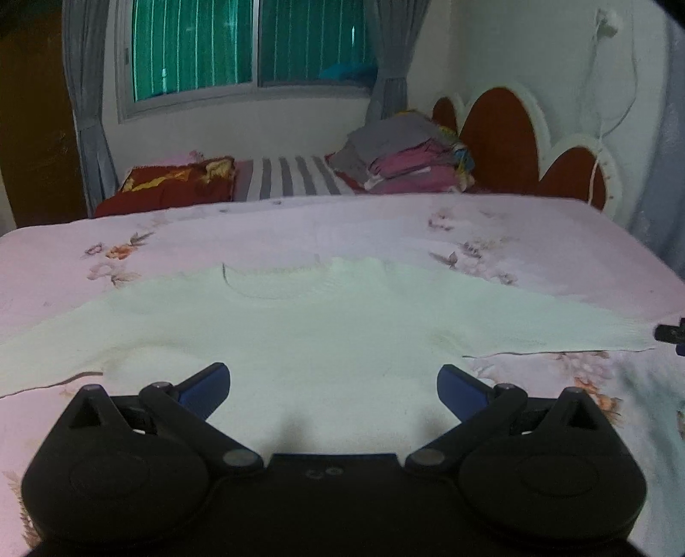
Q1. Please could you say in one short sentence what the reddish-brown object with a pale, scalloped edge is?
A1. It is the headboard of a bed.

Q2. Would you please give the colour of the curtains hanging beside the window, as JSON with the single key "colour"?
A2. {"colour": "grey"}

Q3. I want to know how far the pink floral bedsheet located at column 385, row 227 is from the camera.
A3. 1.7 ft

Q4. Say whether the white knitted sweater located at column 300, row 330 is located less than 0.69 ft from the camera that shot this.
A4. No

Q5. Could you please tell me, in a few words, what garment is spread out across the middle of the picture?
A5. A white long-sleeved sweater

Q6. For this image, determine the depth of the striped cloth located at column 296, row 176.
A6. 4.9 ft

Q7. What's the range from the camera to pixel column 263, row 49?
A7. 4.7 ft

